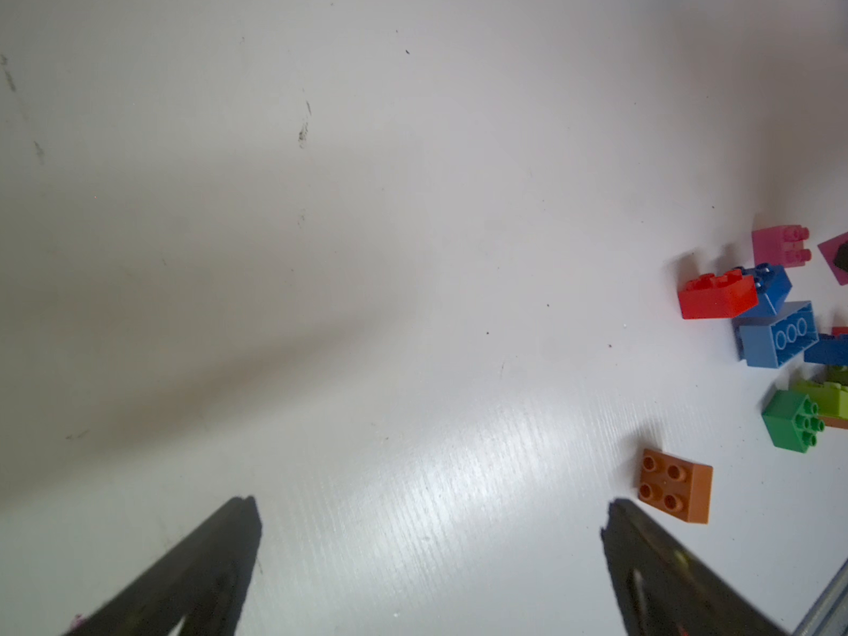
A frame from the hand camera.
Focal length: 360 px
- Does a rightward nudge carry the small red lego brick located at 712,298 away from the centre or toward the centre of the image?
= away from the centre
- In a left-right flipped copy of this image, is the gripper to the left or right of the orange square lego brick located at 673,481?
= right
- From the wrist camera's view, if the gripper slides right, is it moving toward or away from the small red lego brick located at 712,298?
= toward
